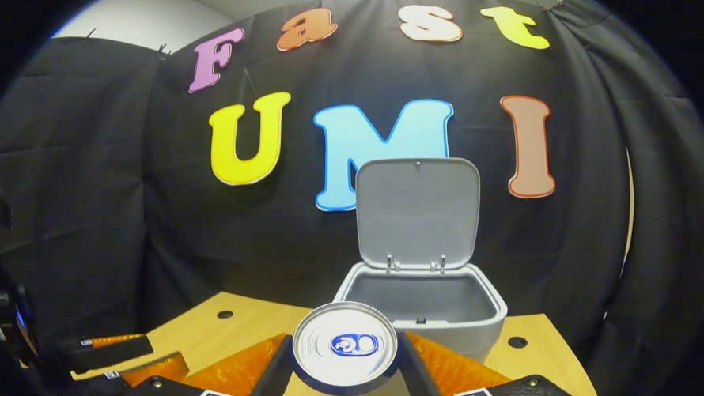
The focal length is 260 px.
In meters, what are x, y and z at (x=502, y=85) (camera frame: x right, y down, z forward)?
(0.399, -0.357, 0.527)

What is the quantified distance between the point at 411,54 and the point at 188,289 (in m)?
1.17

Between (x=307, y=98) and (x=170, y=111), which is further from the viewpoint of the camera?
(x=170, y=111)

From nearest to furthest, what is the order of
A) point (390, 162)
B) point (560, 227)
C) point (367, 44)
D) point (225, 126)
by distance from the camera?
point (390, 162) → point (560, 227) → point (367, 44) → point (225, 126)

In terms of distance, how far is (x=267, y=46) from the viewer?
707mm

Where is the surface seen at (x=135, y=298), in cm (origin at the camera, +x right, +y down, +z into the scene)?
(-81.8, 39.0, 61.1)

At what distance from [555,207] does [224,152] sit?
0.98 meters

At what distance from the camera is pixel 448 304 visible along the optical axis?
15.14 inches

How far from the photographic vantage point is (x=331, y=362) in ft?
0.34

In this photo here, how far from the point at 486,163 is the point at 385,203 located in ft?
1.09

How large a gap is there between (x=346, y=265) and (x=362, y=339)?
53.7 centimetres

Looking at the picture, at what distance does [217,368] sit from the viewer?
7.8cm

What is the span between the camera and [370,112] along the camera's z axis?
0.61 meters

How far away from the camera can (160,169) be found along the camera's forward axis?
30.41 inches

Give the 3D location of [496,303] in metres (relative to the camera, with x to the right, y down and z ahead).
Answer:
(0.164, 0.128, 0.225)

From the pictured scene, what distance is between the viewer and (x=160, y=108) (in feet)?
2.56

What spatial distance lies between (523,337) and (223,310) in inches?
34.27

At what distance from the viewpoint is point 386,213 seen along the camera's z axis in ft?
1.29

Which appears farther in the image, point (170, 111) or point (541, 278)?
point (170, 111)

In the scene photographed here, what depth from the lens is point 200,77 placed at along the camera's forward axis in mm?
753

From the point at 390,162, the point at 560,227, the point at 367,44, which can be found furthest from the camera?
the point at 367,44

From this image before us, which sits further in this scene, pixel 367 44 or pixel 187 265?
pixel 187 265

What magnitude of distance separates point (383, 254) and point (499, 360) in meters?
0.40
